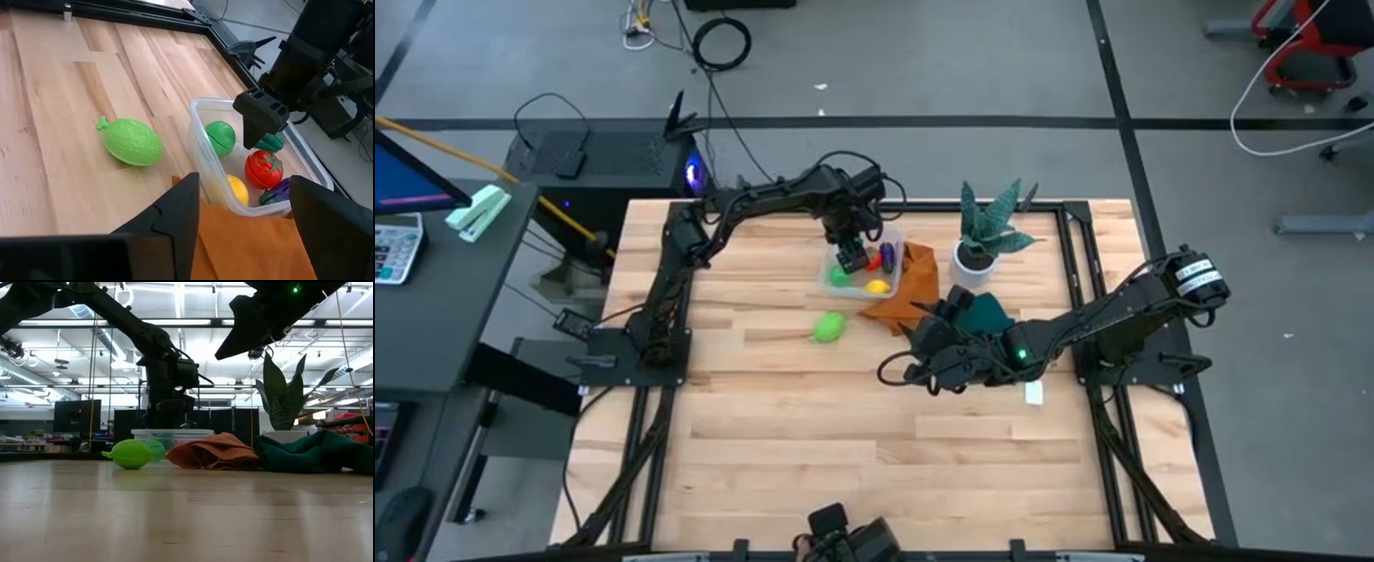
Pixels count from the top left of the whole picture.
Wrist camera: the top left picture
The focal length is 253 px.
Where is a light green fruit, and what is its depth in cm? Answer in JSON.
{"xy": [131, 142], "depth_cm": 28.6}
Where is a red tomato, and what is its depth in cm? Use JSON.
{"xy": [263, 168], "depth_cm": 33.6}
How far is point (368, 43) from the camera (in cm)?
23.9
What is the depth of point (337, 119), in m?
0.291
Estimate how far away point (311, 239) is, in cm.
8.8
